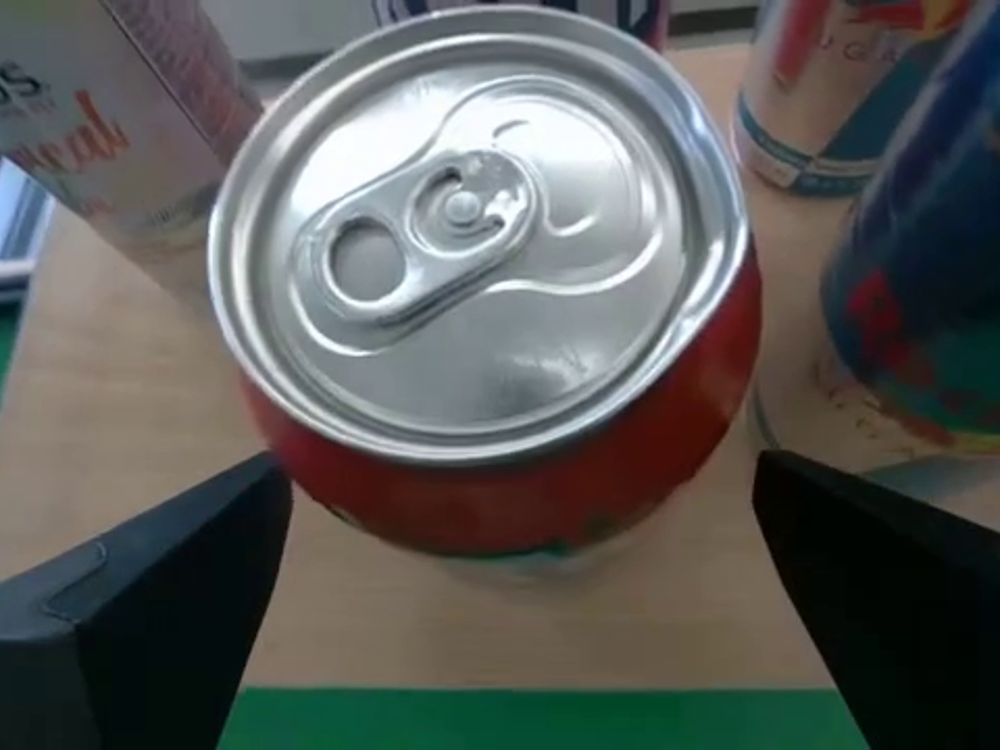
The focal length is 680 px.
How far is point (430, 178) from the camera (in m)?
0.081
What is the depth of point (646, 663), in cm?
16.2
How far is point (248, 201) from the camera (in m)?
0.084
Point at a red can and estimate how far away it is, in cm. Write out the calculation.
Location: (490, 294)
Edges: (239, 368), (744, 203)
Span in the image = √((744 − 239)² + (368 − 203)²) = 531 px
True span ≈ 6.0 cm
Depth = focal length × true span ÷ span in the image = 680 × 6.0 ÷ 531 = 7.7 cm
